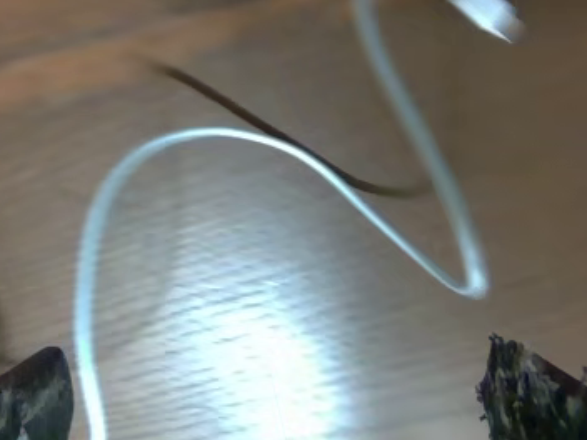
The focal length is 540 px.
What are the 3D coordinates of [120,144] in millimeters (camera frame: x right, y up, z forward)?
(-61, 27, 189)

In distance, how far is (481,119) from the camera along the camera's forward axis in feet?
0.612

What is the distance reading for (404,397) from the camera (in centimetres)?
22.2

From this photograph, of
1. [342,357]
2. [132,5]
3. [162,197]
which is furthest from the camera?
[342,357]

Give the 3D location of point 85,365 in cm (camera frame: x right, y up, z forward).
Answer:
(-8.5, -6.0, 21.7)

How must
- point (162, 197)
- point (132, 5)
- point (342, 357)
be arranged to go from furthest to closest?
point (342, 357)
point (162, 197)
point (132, 5)

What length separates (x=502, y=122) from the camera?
187 millimetres

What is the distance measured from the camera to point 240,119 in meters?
0.186

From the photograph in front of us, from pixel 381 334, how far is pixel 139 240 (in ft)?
0.325

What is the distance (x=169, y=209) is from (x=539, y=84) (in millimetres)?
135

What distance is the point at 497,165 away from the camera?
192 millimetres

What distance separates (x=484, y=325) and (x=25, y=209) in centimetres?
17.9

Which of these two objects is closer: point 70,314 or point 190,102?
point 190,102

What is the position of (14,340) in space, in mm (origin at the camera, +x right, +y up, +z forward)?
(-113, -49, 214)

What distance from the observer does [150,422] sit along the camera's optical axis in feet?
0.741

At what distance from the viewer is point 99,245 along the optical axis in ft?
0.659

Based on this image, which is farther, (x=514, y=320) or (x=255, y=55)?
(x=514, y=320)

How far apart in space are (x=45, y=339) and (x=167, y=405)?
0.185ft

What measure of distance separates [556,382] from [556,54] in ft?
0.456

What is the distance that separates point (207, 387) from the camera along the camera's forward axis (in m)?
0.220

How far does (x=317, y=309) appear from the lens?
20.9 centimetres

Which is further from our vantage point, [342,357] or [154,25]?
[342,357]

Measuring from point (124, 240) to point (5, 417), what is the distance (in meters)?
0.134
